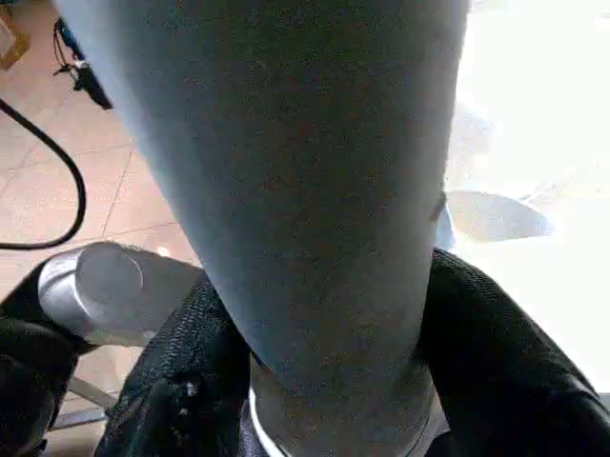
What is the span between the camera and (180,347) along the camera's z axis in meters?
0.07

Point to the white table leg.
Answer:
(285, 180)
